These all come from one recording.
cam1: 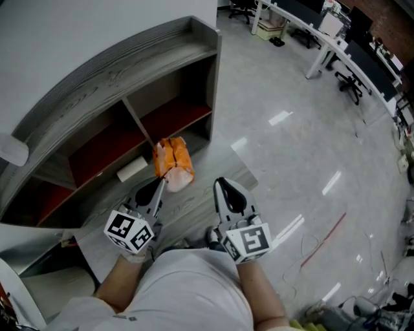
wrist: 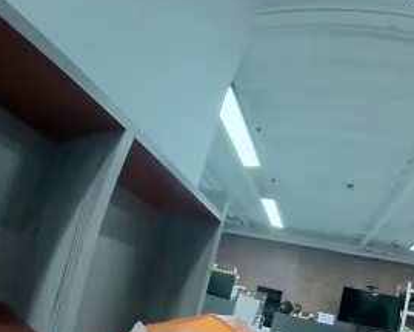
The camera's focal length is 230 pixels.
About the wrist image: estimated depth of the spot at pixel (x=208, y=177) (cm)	418
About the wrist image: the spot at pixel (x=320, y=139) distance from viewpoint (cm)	258
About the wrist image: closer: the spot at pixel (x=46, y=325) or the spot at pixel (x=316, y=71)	spot at pixel (x=46, y=325)
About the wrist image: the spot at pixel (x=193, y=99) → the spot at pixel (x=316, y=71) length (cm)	177
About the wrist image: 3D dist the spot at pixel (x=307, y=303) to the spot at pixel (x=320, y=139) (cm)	346
